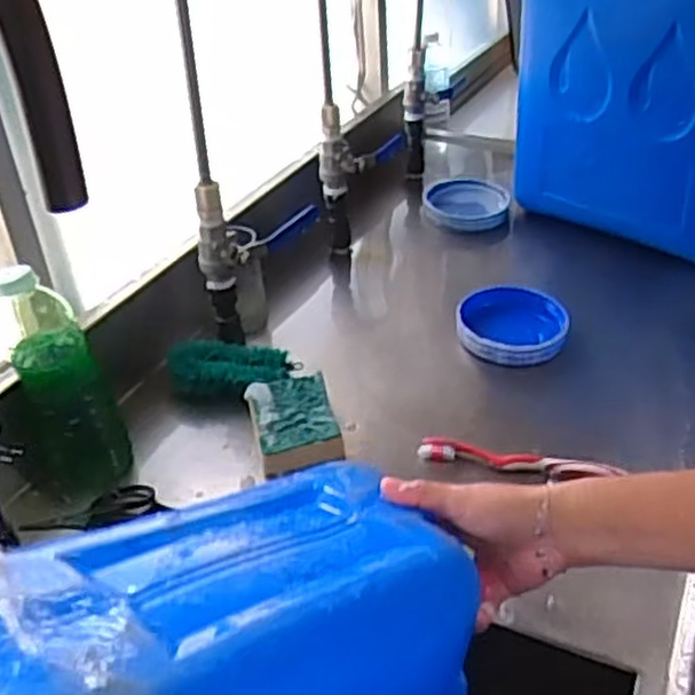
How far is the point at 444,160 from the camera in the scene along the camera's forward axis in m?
1.410

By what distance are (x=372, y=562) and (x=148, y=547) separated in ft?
0.408

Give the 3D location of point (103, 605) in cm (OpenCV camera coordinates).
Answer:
(-11.2, 11.9, 40.6)

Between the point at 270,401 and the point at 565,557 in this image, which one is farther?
the point at 270,401

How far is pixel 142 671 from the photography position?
0.366 meters

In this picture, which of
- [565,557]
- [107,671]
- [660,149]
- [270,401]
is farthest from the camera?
[660,149]

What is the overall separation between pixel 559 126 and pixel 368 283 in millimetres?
327

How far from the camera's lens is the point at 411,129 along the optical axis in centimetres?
124.1

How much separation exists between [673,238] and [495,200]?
0.269 metres

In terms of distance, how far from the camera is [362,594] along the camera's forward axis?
1.504 ft

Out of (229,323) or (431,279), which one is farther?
(431,279)

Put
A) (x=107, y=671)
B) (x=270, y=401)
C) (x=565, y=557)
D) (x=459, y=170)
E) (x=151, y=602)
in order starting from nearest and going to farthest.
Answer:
1. (x=107, y=671)
2. (x=151, y=602)
3. (x=565, y=557)
4. (x=270, y=401)
5. (x=459, y=170)

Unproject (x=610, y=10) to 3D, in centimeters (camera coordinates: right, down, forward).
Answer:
(31.8, -40.7, 94.8)

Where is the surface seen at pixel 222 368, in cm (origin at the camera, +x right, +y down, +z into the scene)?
(-12.4, 2.0, 85.3)

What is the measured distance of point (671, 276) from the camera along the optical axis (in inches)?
40.57

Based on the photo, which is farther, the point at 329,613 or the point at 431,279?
the point at 431,279

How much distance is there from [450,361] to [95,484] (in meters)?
0.393

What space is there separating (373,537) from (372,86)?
0.963 meters

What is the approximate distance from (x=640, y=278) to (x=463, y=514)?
1.976 feet

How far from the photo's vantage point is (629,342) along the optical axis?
0.932 m

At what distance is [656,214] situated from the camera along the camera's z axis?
1.013 meters

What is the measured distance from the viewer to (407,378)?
903mm

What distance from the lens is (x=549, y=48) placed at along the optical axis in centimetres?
99.4
